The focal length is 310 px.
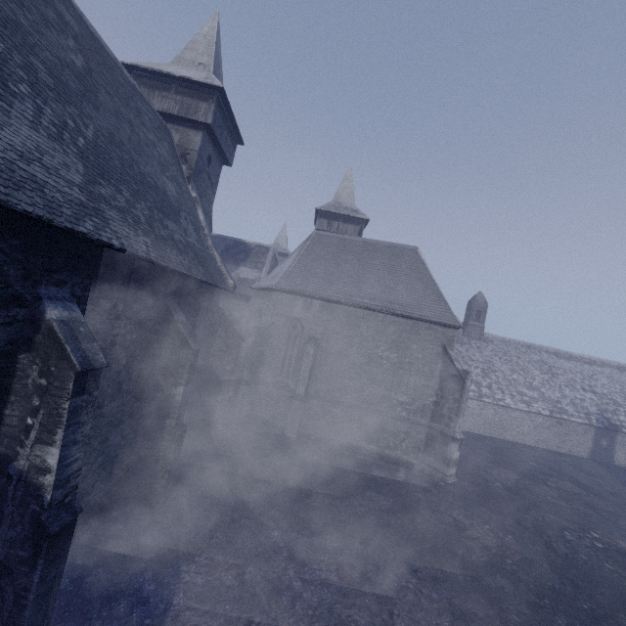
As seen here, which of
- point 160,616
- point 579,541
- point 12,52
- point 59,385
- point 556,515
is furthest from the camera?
point 556,515

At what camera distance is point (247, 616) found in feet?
21.5

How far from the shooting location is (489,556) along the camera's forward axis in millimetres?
10344

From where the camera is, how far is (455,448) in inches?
578

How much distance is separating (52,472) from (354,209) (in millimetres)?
24809

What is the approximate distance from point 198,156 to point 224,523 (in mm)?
14379

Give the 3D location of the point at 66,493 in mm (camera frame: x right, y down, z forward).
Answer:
(-4087, 2986, 5180)

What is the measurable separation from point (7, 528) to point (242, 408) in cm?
1199

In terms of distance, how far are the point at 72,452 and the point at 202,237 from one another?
1006cm

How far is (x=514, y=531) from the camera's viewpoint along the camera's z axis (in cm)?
1223

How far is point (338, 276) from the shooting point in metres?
18.3

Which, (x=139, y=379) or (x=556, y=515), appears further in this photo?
(x=556, y=515)

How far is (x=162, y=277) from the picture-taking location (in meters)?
8.80

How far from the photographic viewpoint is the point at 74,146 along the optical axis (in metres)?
6.30

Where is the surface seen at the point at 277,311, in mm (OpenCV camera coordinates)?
(-2026, -83, 17766)

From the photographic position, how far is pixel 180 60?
14656 millimetres

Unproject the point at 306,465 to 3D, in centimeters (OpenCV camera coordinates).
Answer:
(-28, 681, 1401)

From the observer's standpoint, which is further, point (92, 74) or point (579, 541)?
point (579, 541)

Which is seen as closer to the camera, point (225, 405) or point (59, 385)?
point (59, 385)

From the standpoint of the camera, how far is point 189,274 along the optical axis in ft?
30.5

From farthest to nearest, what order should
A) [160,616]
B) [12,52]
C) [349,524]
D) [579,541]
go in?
[579,541] > [349,524] > [160,616] > [12,52]

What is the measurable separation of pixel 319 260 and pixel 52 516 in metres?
16.3

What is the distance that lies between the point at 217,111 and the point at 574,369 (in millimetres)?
38266
